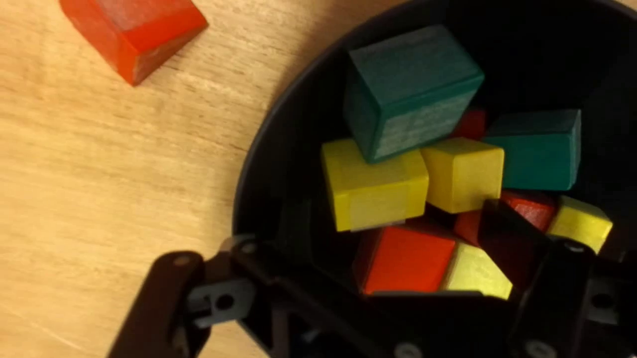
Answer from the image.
The width of the big green block near <413, 95> is 5.4 cm.
The red block near <413, 261> sits 17.4 cm from the camera.
Depth comparison of the big green block near <413, 95> and the pale yellow block near <478, 273>: the farther is the pale yellow block.
